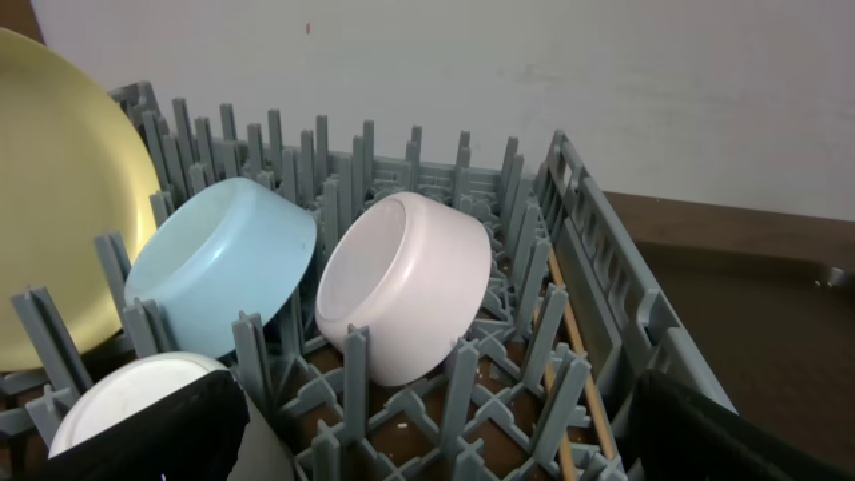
tool tip to the yellow plate at (78,181)	30.9 cm
